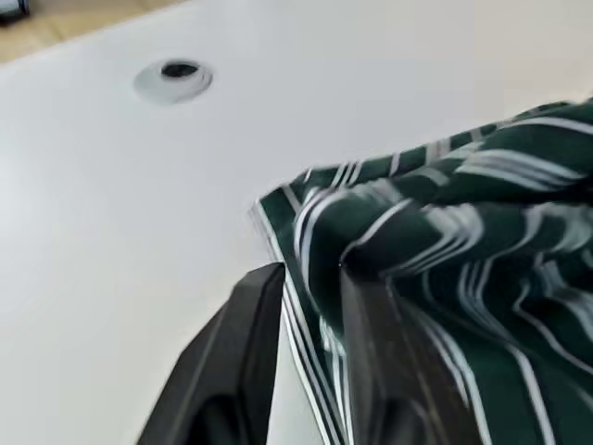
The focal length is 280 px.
am i right that the spot at pixel <228, 245> is further from camera than the spot at pixel <296, 381>
yes
Quick check: how far is the spot at pixel <228, 245> from the spot at pixel <249, 257> (mm)?
14 millimeters
Compute the norm of the vector from the spot at pixel <296, 381> to the spot at pixel <304, 380>. Use mm.
3 millimeters
What's the camera's distance to the spot at pixel <304, 380> (mm)?
111 millimeters
Which one is farther, camera-wise: the spot at pixel <313, 144> or the spot at pixel <460, 379>?
the spot at pixel <313, 144>
What distance separates the spot at pixel <164, 221> from the camera (mm)?
159 millimeters
For this image, determine the depth of the spot at pixel <249, 257>. Use mm.
146 millimeters
